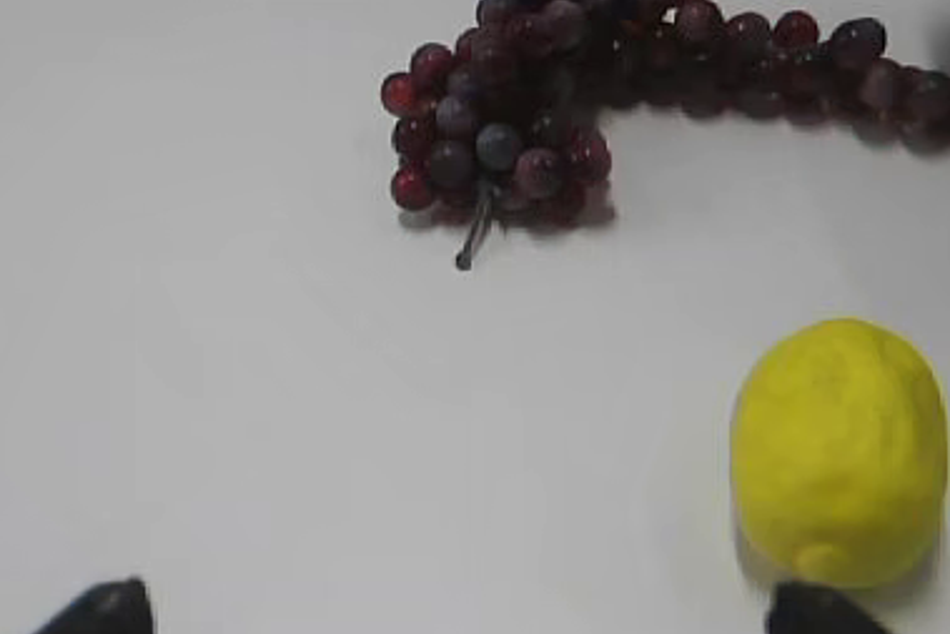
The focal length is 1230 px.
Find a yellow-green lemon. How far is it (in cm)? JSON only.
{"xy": [838, 452], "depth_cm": 33.6}
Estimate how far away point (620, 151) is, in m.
0.496
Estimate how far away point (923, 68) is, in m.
0.520
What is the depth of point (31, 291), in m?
0.455
